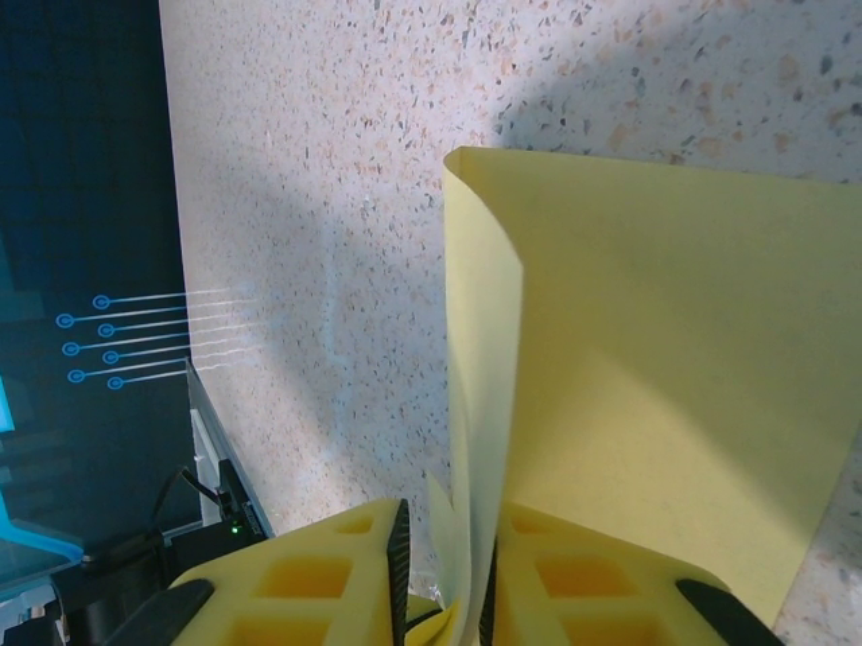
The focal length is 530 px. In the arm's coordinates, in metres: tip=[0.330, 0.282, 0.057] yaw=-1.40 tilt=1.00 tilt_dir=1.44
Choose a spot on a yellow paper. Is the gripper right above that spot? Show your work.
Yellow paper: at (687, 417)
Going straight down, the gripper lands at: (611, 457)
Offset right in the picture ≈ 0.017 m
Offset up in the picture ≈ 0.014 m
Picture right, in the arm's axes = (cos(yaw), sin(yaw)) = (cos(-1.40), sin(-1.40)) = (0.170, -0.985)
Picture up, in the arm's axes = (-sin(yaw), cos(yaw)) = (0.985, 0.170)
Move = offset right · picture right + offset up · picture up = 0.017 · (0.170, -0.985) + 0.014 · (0.985, 0.170) = (0.017, -0.014) m
Target = tip + move = (0.330, 0.282) + (0.017, -0.014) = (0.347, 0.268) m
Length of the move = √(0.017² + (-0.014)²) = 0.022 m
Lined up (within 0.02 m)? 0.022 ≥ 0.02, so no
